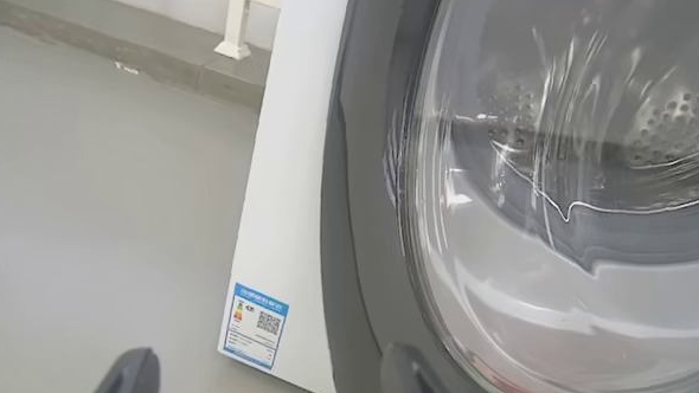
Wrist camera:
I want the one farther from the camera, the blue label at (255, 326) or the surface at (191, 120). the surface at (191, 120)
Is the surface at (184, 171) set back farther from the camera than the surface at (40, 329)? yes
Tell me the distance from the viewpoint to the surface at (204, 89). 1220 mm
Depth of the surface at (145, 45) from the viewer? 1204 mm
